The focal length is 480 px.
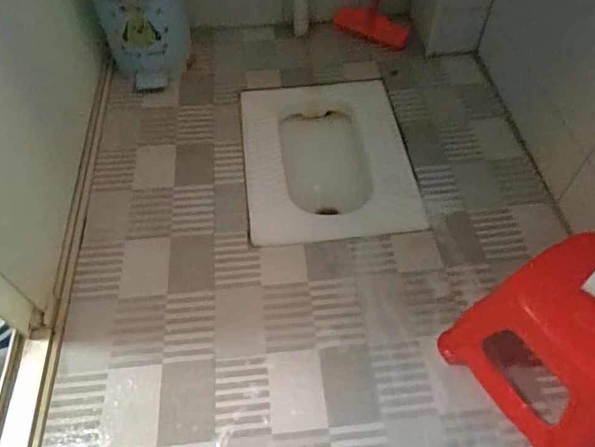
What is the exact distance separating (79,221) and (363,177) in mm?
739

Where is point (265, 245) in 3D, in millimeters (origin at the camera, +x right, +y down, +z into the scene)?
(-73, 51, 1094)

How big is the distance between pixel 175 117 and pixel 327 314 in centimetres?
74.0

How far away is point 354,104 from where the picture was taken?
1.40 meters

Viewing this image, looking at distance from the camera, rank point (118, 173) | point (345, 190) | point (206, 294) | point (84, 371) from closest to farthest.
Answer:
1. point (84, 371)
2. point (206, 294)
3. point (118, 173)
4. point (345, 190)

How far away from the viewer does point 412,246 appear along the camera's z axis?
1076mm

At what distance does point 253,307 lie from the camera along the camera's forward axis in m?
0.99

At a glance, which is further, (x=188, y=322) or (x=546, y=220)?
(x=546, y=220)

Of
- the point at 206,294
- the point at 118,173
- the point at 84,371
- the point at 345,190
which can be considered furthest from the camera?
the point at 345,190

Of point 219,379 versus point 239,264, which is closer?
point 219,379

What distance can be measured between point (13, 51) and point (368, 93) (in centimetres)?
89.9

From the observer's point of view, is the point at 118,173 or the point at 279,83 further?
the point at 279,83

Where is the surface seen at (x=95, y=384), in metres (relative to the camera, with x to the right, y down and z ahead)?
(-0.373, 0.298, 0.882)

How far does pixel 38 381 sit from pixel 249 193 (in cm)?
60.3

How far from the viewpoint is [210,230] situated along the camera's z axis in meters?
1.12

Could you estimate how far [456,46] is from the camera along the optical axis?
4.737 ft

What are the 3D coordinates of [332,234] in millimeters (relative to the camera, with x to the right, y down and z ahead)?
(81, 27, 1106)

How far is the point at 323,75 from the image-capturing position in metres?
1.46

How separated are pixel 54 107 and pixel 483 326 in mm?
1036

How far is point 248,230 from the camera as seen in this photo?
112.0cm

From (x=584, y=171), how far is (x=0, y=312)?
119.8 cm

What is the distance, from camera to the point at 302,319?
3.195 ft

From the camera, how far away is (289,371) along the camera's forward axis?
0.91 m
